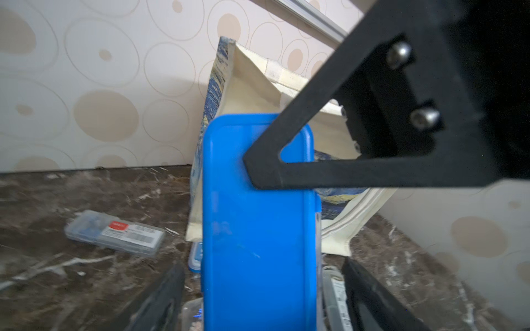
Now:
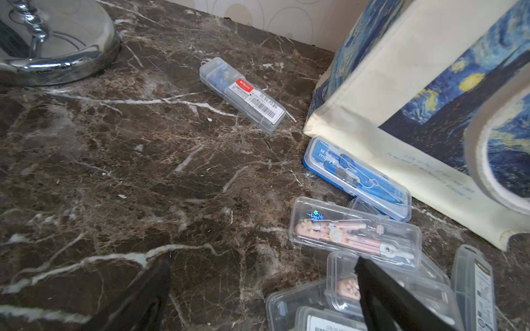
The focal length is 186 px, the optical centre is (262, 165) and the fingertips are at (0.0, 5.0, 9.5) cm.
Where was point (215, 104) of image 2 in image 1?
[87, 254]
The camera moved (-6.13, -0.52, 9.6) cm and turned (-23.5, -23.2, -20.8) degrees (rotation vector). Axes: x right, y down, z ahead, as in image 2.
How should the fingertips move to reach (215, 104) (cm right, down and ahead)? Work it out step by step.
Match in image 1: (87, 254)
Lens distortion: small, but non-square pixels can throw off triangulation
Estimated depth ≈ 24.9 cm
Right of the camera ≈ -6.4 cm
Down from the camera ≈ -7.7 cm
Offset = (right, down, depth) − fingertips = (-6.4, -7.7, 24.9) − (0.0, 5.0, 9.5) = (-6.4, -12.7, 15.4) cm
Would the fingertips close on that exact spot? no
